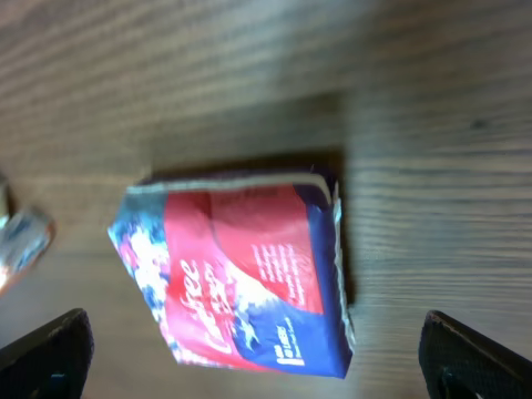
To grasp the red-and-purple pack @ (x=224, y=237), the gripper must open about 11.3 centimeters.
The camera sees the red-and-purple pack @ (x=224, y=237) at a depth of 17.0 centimeters.
